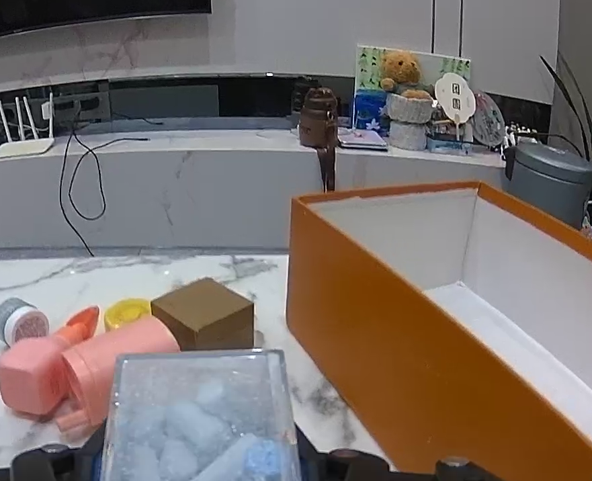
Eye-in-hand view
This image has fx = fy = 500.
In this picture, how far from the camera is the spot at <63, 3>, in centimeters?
126.9 cm
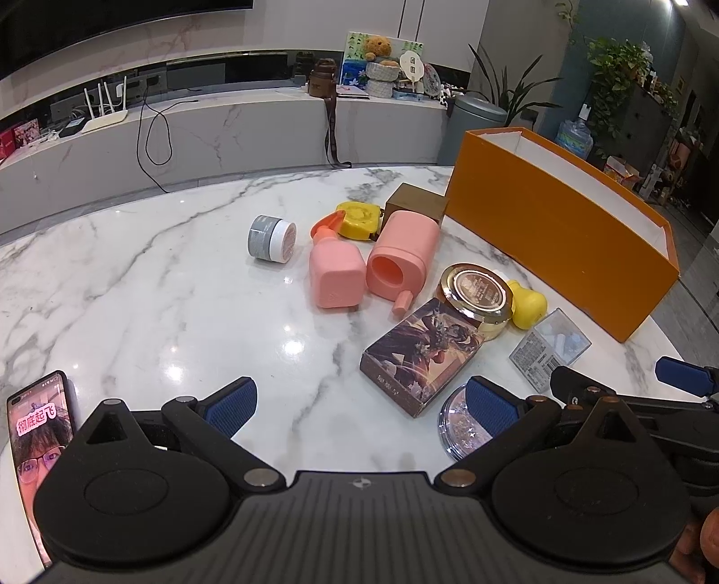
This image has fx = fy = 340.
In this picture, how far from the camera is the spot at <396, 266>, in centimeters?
26.6 cm
